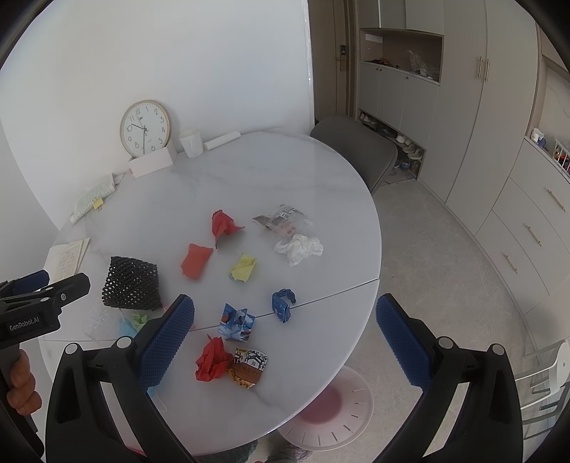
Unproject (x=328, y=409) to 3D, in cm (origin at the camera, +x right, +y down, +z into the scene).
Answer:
(14.4, 57.0, 54.0)

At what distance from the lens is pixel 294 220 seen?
456 mm

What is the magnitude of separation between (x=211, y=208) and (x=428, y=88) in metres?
1.847

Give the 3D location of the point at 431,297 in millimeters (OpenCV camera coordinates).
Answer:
(853, 364, 1030)

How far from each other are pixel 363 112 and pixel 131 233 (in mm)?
2650

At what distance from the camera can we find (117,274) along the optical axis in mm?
331

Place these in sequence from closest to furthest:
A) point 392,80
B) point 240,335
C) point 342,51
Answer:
1. point 240,335
2. point 392,80
3. point 342,51

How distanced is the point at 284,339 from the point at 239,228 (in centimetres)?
24.8

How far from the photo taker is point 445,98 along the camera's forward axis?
1065 mm

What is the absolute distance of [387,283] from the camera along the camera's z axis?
1.128 meters

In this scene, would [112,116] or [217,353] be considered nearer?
[217,353]

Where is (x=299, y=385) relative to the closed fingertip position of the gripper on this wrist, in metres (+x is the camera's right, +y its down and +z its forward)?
(0.021, 0.188, 0.144)

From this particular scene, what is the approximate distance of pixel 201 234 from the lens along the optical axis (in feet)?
1.614

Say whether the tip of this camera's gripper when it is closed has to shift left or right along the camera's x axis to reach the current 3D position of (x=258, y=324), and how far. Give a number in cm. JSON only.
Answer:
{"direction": "left", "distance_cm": 4.4}

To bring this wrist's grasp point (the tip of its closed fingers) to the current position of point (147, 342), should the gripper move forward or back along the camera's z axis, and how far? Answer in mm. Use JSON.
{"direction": "back", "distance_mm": 61}

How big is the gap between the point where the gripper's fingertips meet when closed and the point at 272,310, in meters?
0.250

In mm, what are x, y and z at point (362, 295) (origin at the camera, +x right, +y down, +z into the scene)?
(139, 107, 362)

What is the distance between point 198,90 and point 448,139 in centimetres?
168.3

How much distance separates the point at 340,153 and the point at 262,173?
0.291 metres

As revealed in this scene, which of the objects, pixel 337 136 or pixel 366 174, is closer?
pixel 366 174

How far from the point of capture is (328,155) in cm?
67.9

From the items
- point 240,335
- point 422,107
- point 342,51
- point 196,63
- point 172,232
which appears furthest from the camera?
point 342,51

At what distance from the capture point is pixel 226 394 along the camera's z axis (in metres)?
0.266

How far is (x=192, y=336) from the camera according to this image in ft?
1.092

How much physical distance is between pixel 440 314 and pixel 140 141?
170.9 cm

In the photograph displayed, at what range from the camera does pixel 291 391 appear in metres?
0.267

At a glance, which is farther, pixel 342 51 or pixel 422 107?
pixel 342 51
